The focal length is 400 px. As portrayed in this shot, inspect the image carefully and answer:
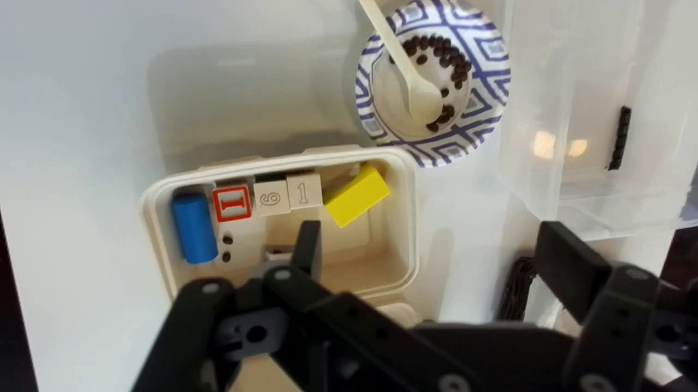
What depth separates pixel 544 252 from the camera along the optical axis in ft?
0.506

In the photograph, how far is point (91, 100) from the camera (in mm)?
332

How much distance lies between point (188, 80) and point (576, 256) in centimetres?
32.6

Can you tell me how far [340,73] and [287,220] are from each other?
151 mm

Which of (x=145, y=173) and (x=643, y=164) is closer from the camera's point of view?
(x=145, y=173)

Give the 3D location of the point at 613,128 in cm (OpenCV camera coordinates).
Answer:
(30.3, -8.0, 46.4)

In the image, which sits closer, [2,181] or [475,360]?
[475,360]

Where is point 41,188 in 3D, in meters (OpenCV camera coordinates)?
(-0.267, -0.008, 0.345)

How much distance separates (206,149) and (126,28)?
0.114 meters

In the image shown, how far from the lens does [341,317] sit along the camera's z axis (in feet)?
0.295

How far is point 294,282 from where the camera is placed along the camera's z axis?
0.112 m

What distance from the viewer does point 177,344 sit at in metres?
0.087

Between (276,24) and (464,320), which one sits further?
(464,320)

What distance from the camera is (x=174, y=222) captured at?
1.192ft

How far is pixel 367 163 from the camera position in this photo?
38.9 centimetres

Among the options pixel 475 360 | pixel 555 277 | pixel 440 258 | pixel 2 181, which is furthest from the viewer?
pixel 440 258

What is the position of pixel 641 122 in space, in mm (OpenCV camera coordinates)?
(341, -88, 471)

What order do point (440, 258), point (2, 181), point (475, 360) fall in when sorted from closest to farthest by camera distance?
point (475, 360) < point (2, 181) < point (440, 258)

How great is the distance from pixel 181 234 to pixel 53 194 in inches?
4.44

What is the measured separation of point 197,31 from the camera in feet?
1.098

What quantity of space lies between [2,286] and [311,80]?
0.365 m

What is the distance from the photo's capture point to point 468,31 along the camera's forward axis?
36.8 centimetres

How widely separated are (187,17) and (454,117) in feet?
0.854
